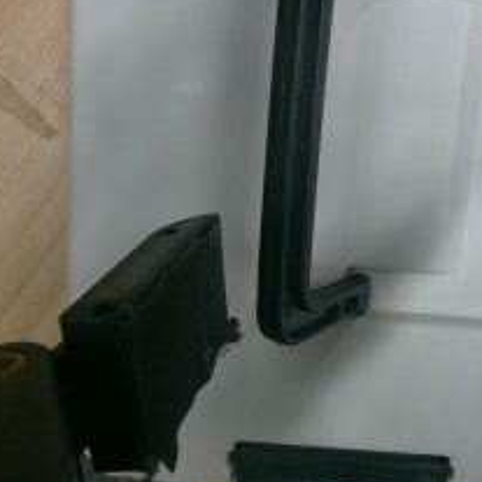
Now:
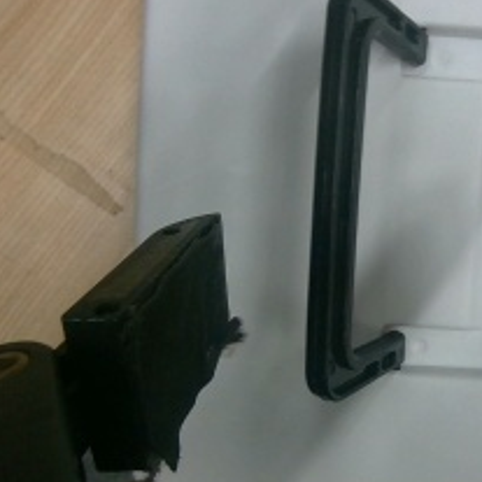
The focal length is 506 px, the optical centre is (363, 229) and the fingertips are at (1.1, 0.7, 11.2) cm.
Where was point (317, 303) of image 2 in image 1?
[271, 239]
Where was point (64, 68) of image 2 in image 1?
out of view
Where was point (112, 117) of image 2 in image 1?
[42, 24]
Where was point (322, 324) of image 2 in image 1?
[276, 261]
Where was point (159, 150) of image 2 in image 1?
[94, 71]
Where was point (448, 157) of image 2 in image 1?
[424, 85]
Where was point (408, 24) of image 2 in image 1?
out of view
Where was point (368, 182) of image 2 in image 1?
[332, 111]
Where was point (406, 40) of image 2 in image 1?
out of view
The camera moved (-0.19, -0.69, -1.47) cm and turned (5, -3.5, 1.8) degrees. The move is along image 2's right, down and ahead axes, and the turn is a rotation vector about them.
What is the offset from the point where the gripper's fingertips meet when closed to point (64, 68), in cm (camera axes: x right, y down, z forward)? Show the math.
In image 1: out of view, so can't triangulate
Estimated depth: about 18.7 cm
Right of the camera: about -11.2 cm
Down from the camera: about -6.0 cm
Offset = (right, down, depth) - fingertips = (-11.2, -6.0, 18.7) - (1.1, 0.7, 11.2) = (-12.3, -6.7, 7.5) cm
Is that point where the fingertips would close? no
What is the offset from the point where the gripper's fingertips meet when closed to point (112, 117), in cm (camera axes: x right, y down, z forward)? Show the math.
In image 1: (42, 24)
Lens distortion: small
With the camera's turn undone = (42, 24) rotated by (-5, 3.5, -1.8) degrees = (87, 89)
Parallax in y = 89 - 117 = -28 px
Pixels from centre = 89 - 229 = -140 px
Depth = (focal length * move down - pixels from centre * move ahead) / parallax = (506 * (-0.69) - (-140) * (-1.47)) / (-28) = (-349.14 - 205.8) / (-28) = -554.94 / (-28) = 19.8 cm
Right of the camera = (x - centre x) * depth / focal length = (112 - 363) * 19.8 / 506 = -9.8 cm
Down from the camera = (y - centre y) * depth / focal length = (117 - 229) * 19.8 / 506 = -4.4 cm
Offset = (right, down, depth) - fingertips = (-9.8, -4.4, 19.8) - (1.1, 0.7, 11.2) = (-10.9, -5.1, 8.6) cm
Is that point where the fingertips would close? no
